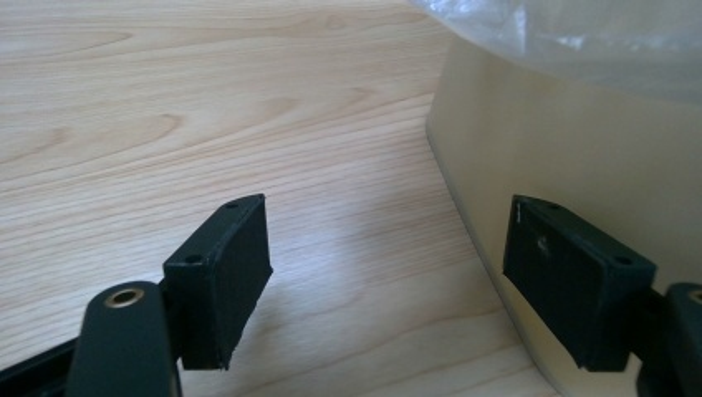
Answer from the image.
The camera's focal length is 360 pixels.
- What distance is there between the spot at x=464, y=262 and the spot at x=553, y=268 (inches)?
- 2.1 in.
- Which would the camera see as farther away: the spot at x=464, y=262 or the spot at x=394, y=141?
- The spot at x=394, y=141.
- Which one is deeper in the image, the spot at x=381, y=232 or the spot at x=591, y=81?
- The spot at x=381, y=232.
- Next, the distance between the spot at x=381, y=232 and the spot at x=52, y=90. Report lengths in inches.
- 6.0 in.
